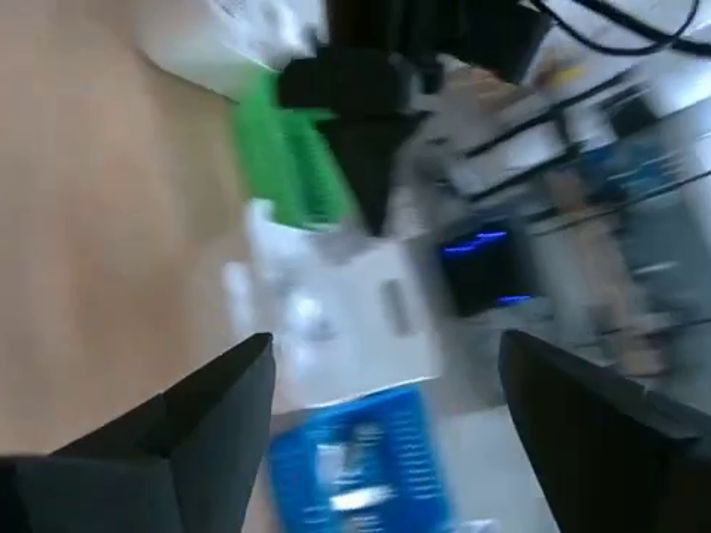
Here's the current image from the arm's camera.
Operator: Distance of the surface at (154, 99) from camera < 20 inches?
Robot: Yes.
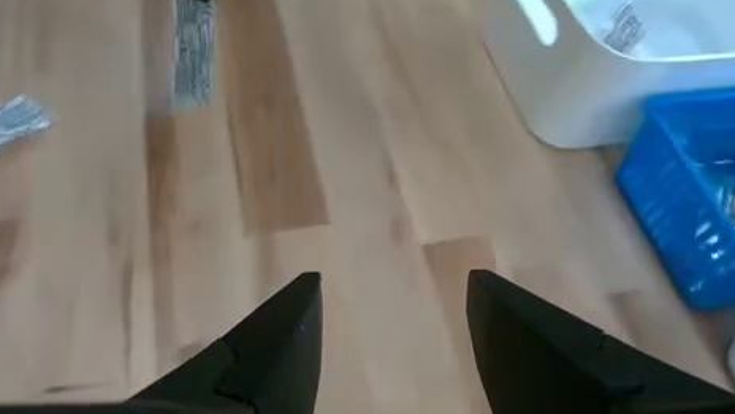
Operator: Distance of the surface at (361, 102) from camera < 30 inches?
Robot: Yes.
